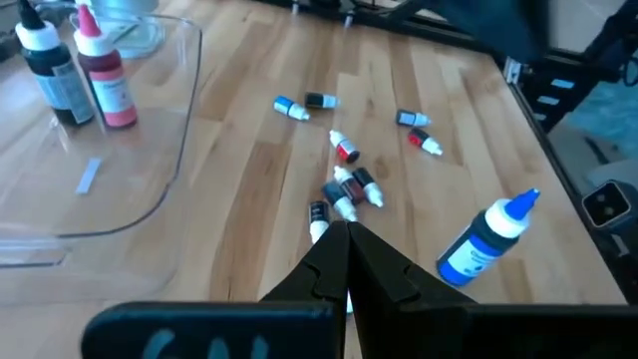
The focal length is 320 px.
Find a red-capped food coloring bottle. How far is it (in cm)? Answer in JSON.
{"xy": [98, 55], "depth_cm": 29.1}
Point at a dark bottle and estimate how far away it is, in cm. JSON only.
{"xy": [45, 51], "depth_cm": 28.4}
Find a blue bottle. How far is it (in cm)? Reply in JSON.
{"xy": [499, 224], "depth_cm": 24.1}
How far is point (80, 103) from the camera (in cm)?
32.9
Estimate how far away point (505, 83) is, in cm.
60.8
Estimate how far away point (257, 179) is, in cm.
34.3
